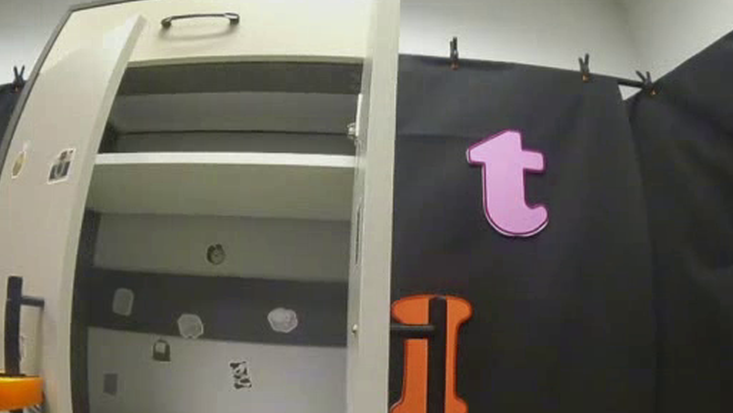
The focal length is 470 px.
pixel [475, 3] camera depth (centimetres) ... 178.0
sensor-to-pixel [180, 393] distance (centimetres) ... 68.5
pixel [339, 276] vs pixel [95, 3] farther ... pixel [339, 276]
